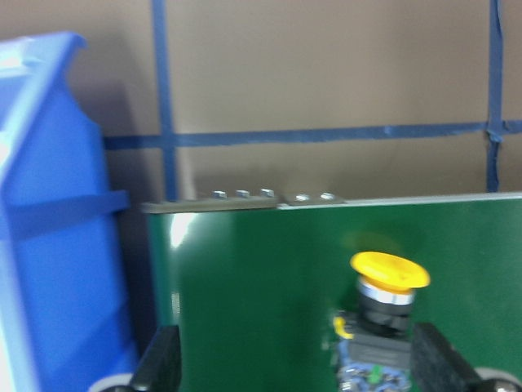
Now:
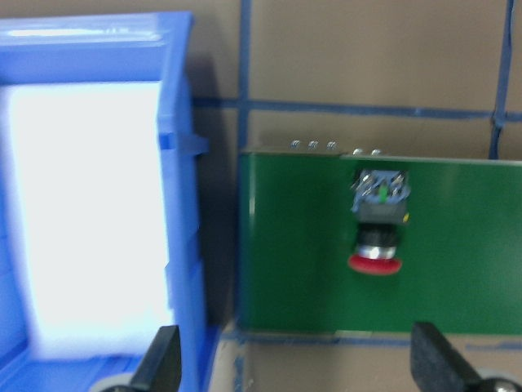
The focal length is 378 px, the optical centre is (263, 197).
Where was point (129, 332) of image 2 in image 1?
out of view
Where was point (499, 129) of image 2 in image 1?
[496, 145]
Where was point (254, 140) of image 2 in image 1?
[186, 184]
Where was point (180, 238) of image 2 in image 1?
[28, 361]
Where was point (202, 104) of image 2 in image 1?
[118, 146]
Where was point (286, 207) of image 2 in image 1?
[212, 279]
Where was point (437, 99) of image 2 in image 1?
[412, 113]
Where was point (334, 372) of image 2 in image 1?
out of view
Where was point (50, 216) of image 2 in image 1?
out of view
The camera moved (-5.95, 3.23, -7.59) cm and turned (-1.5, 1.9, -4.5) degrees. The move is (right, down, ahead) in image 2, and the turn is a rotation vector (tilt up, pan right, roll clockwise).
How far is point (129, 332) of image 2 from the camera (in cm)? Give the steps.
Same point in image 1: out of view, so can't triangulate
Estimated depth ~ 35.2 cm
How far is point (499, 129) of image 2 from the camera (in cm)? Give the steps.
Same point in image 1: (496, 145)
Lens distortion: small
With the camera's turn undone = (496, 145) rotated by (1.5, -1.9, 4.5) degrees = (483, 154)
Disparity in y = 154 - 129 = 25 px
Pixels from centre = 154 - 197 = -43 px
Depth = (focal length * move down - pixels from centre * move ahead) / disparity = (378 * 3.23 - (-43) * (-7.59)) / 25 = (1220.94 - 326.37) / 25 = 894.57 / 25 = 35.8 cm
